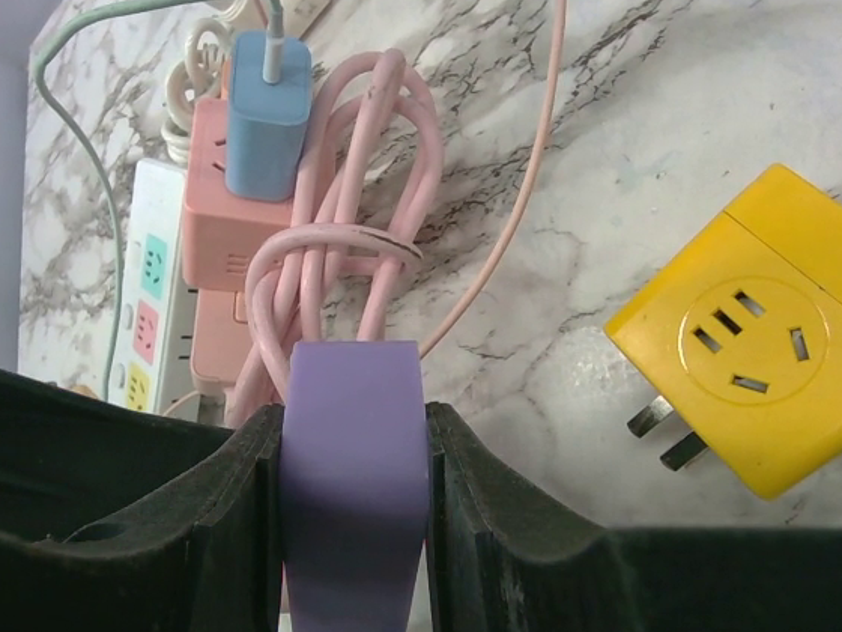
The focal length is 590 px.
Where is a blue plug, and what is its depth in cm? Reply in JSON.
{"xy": [268, 119], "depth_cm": 19.9}
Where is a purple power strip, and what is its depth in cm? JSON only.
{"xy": [355, 422], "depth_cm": 12.2}
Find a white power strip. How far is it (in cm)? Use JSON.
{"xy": [155, 331], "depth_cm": 35.0}
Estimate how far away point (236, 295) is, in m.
0.271
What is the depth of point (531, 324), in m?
0.246
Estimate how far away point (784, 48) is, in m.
0.191
